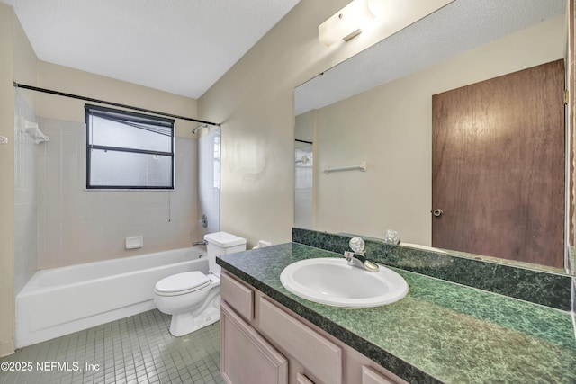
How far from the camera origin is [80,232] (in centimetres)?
255

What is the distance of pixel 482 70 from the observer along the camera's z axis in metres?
0.83

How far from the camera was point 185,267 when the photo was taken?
244 cm

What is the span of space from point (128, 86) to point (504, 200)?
142 inches

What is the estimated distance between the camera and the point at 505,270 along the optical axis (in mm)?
769

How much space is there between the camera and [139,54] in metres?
2.23

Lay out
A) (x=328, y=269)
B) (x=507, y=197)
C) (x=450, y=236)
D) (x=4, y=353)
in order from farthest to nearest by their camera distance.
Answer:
(x=4, y=353), (x=328, y=269), (x=450, y=236), (x=507, y=197)

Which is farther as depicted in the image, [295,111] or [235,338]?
[295,111]

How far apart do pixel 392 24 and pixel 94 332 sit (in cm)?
299

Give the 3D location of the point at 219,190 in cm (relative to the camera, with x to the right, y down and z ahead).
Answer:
(-83, -2, 275)

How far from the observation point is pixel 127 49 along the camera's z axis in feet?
7.05

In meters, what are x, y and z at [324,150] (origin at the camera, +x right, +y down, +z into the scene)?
(0.23, -0.26, 1.42)

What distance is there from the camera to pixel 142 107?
9.50ft

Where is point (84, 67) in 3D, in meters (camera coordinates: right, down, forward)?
(-2.21, -1.34, 2.47)

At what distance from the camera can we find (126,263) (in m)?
2.71

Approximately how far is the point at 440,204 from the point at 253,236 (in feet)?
5.09

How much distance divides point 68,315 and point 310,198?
2.18 metres

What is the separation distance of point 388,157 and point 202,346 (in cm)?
184

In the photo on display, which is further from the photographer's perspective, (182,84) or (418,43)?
(182,84)

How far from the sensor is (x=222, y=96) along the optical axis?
104 inches

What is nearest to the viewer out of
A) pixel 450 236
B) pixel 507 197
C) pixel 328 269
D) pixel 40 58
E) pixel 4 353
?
pixel 507 197

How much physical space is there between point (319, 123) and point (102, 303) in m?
2.36
